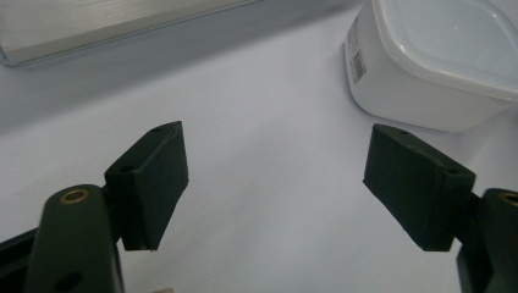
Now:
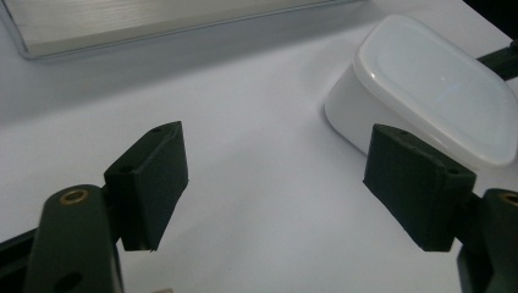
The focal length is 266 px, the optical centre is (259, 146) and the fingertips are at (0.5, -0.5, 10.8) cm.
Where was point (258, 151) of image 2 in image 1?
[266, 145]
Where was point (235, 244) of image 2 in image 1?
[239, 245]
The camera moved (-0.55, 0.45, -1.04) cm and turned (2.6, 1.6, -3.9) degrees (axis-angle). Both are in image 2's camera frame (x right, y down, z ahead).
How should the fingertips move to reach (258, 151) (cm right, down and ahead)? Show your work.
In image 1: (266, 145)
Lens distortion: small
Corrected for the turn = (266, 145) rotated by (-2.6, -1.6, 3.9) degrees = (258, 157)
Shift in y = 157 - 151 = 6 px, too small to triangulate
Depth by eye ≈ 19.4 cm
Right of the camera = (x - centre x) × depth / focal length = (258 - 259) × 19.4 / 266 = -0.1 cm
Down from the camera = (y - centre y) × depth / focal length = (151 - 146) × 19.4 / 266 = 0.4 cm
From the fingertips = (right, down, depth) - fingertips = (-0.1, 0.4, 19.4) - (0.5, -0.5, 10.8) = (-0.6, 0.9, 8.6) cm
Between the fingers? no
